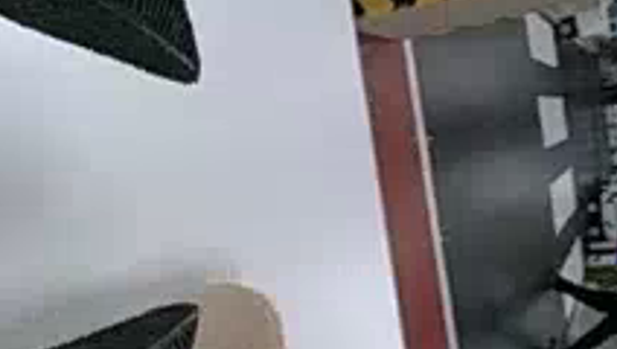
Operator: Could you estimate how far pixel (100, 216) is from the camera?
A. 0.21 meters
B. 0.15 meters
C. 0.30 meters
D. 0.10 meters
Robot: C.
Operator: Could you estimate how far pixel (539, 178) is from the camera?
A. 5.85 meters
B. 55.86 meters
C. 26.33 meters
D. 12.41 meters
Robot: A.
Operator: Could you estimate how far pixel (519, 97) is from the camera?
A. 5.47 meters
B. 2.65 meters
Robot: A.
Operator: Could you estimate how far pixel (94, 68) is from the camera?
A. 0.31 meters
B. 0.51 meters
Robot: A.
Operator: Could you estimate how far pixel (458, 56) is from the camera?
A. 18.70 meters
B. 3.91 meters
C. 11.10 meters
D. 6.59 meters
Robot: B.
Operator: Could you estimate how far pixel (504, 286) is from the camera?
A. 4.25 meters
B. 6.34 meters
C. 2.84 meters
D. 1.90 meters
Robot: A.
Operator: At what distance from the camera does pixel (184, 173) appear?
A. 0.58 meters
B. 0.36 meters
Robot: B.
